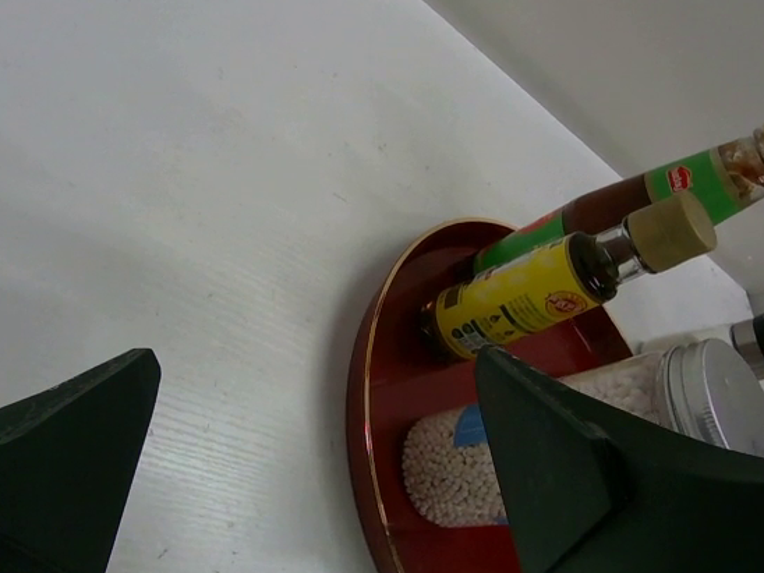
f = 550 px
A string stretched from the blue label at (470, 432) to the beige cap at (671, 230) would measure 0.122 m.
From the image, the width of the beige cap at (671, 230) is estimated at 0.032 m.
